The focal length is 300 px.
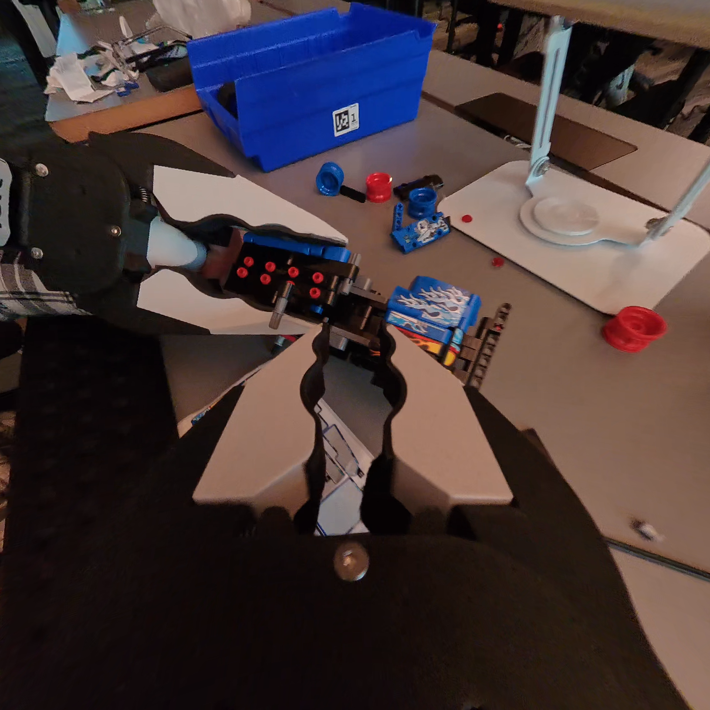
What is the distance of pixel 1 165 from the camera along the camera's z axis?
0.447 feet

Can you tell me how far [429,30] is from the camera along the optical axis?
0.396m

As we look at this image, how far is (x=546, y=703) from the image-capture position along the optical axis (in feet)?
0.121

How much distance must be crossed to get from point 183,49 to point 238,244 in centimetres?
72.8

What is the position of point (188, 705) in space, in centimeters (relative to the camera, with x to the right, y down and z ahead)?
(-2.0, 4.3, 3.6)

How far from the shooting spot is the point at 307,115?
0.386 metres

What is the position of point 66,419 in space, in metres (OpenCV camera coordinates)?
(-0.202, 0.045, 0.209)

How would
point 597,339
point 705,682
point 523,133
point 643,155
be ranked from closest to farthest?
point 705,682 → point 597,339 → point 643,155 → point 523,133

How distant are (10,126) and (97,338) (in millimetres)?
3829

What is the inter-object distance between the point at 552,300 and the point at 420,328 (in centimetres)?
17.4

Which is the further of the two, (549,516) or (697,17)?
(697,17)

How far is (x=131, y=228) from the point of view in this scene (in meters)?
0.155

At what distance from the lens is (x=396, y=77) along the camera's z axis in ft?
1.340

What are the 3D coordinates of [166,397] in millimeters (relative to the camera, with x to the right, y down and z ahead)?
(-146, 33, 231)

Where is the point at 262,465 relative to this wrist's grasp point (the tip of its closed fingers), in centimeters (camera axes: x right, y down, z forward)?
(-2.2, 4.0, -8.3)

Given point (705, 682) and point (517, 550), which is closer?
point (517, 550)

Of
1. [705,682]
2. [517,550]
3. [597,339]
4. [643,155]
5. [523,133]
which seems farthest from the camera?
[523,133]

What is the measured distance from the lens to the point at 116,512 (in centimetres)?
17.4

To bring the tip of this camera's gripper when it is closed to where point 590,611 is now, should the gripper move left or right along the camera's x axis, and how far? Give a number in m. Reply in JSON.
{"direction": "right", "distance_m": 0.037}

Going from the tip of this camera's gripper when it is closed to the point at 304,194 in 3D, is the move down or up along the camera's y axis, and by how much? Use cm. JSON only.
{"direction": "up", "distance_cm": 19.0}

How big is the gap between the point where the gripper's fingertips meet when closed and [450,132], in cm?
45.2

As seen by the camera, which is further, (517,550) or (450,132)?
(450,132)

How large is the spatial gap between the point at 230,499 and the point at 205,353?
0.224 meters

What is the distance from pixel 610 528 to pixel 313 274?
224mm

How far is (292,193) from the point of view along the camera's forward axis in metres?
0.384

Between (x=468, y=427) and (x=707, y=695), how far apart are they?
0.196m

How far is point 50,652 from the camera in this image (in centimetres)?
14.3
